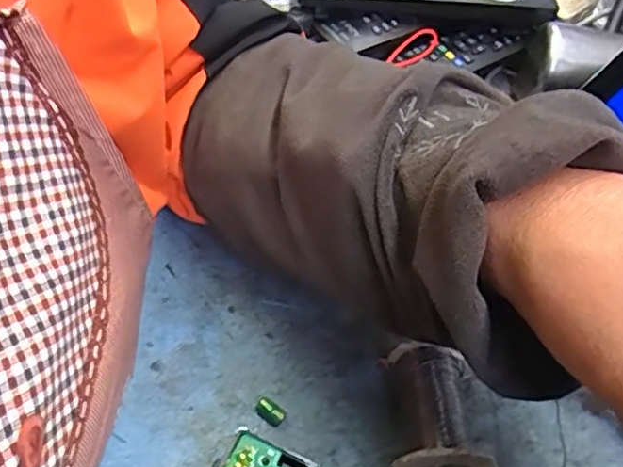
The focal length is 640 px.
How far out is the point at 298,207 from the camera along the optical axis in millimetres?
265

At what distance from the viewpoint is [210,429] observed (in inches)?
12.20

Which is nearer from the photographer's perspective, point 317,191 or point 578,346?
point 578,346

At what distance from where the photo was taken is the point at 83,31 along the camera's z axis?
228mm

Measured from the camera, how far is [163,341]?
335mm

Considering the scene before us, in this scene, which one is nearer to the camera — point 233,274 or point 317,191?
point 317,191

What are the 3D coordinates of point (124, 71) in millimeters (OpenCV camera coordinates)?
(-75, -66, 250)

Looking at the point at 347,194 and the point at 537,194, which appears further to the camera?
the point at 347,194

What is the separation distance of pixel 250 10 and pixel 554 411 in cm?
26.0

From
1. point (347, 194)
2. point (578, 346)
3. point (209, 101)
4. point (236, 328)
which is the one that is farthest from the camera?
point (236, 328)

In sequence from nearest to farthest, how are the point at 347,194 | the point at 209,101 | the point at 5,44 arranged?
the point at 5,44 < the point at 347,194 < the point at 209,101

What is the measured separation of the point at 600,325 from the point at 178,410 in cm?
21.0

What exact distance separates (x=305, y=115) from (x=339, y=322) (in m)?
0.142

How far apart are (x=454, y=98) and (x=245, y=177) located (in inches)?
3.95

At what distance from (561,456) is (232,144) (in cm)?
22.1

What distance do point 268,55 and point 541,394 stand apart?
0.189m

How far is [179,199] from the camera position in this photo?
1.189 ft

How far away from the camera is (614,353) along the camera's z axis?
0.549 feet

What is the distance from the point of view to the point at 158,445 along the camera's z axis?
301 mm

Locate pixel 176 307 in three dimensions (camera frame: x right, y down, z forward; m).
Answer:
(-0.075, 0.041, 0.351)

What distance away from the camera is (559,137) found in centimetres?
18.6

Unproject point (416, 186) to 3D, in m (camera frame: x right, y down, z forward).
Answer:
(0.036, -0.016, 0.221)

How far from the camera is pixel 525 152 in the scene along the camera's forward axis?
184 mm
